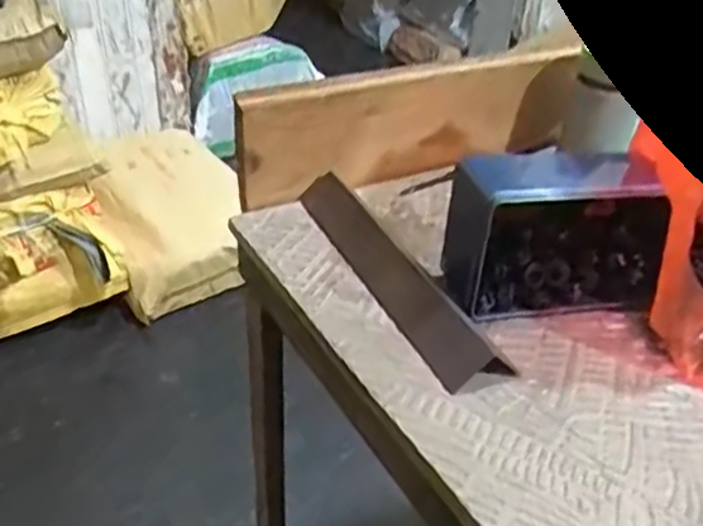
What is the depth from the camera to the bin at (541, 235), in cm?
48.3
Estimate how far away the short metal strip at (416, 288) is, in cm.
50.8
